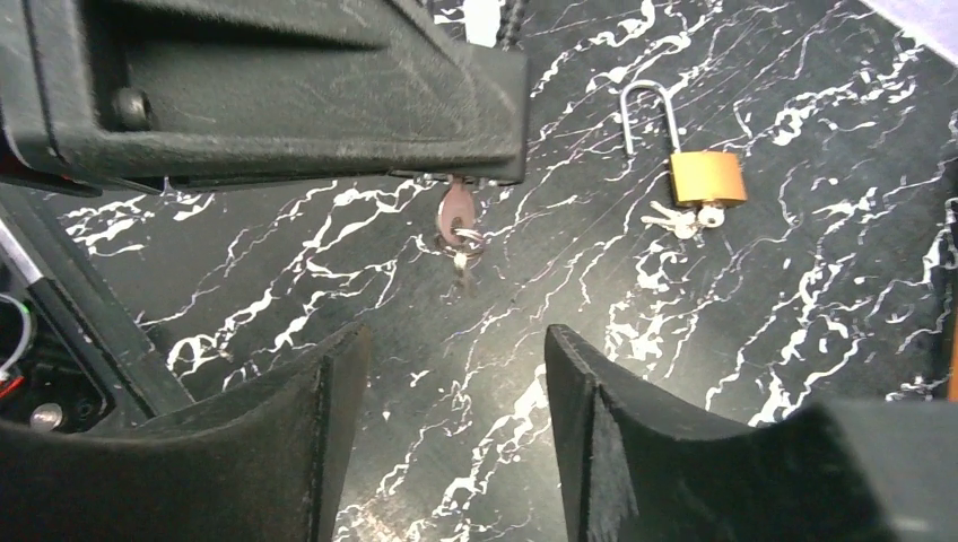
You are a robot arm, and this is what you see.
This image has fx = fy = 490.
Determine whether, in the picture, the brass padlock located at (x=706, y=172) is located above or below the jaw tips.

Above.

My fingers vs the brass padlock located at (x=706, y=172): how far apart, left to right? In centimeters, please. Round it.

20 cm right.

